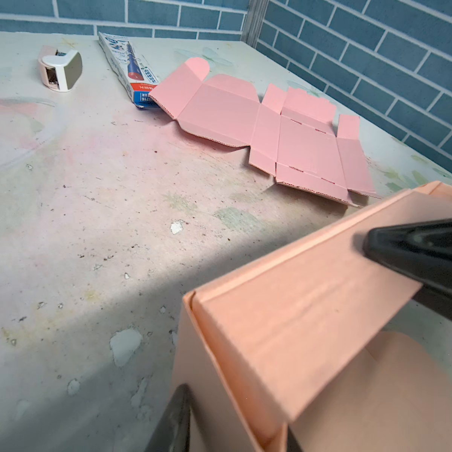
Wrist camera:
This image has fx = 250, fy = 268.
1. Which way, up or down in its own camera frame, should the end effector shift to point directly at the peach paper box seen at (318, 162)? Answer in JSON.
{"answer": "up"}
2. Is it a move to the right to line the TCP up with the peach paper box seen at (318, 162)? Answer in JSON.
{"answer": true}
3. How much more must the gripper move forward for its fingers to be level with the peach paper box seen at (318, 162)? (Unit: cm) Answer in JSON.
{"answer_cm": 31.4}
